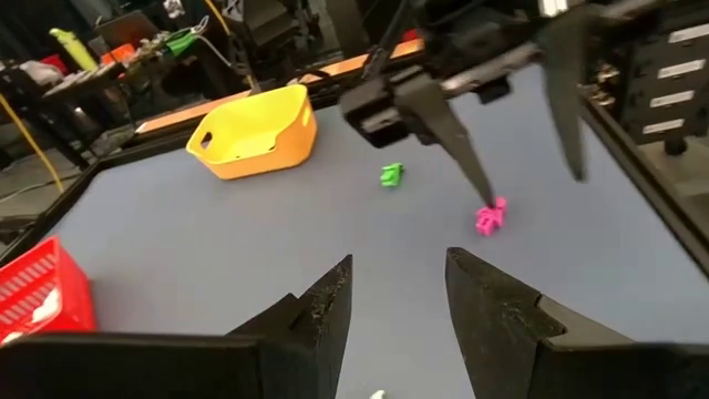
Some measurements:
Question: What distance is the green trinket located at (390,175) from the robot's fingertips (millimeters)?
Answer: That's about 242 mm.

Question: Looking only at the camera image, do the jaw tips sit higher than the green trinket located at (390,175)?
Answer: No.

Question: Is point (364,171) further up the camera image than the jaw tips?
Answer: Yes.

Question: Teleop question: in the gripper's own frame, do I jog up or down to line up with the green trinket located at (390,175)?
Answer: It's down in the gripper's frame.

